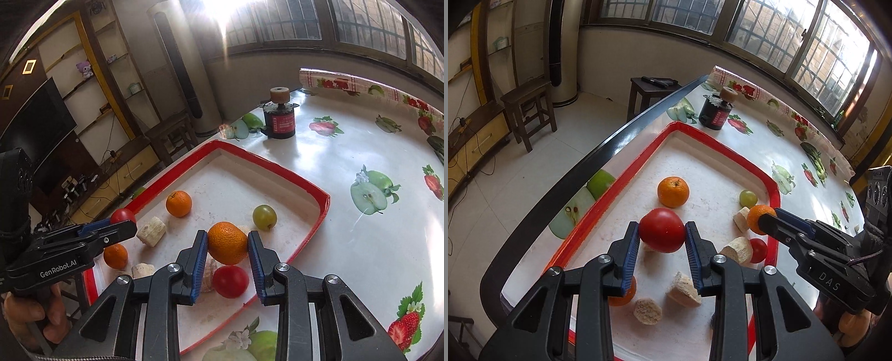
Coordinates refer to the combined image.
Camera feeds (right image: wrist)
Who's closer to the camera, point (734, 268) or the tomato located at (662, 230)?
Pretty sure it's point (734, 268).
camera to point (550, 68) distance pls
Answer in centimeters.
It's about 111.5 cm away.
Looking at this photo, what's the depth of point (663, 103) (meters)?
It's roughly 0.342 m from the lens.
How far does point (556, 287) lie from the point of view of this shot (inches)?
I'd say 2.1 in.
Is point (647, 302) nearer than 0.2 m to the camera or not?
yes
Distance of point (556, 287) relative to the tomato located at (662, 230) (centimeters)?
Close to 7.4 cm.
